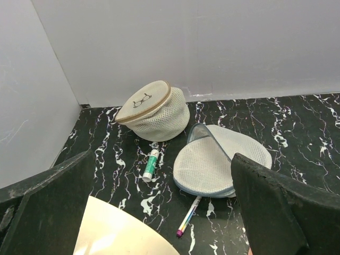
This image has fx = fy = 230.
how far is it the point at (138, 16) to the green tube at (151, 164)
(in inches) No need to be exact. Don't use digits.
fifteen inches
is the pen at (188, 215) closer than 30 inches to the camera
yes
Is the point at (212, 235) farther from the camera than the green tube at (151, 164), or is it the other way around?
the green tube at (151, 164)
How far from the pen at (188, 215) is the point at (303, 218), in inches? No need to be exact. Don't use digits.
fifteen inches
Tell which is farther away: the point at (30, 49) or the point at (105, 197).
the point at (30, 49)
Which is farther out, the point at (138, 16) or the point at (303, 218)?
the point at (138, 16)
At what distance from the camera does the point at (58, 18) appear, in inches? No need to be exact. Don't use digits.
twenty-four inches
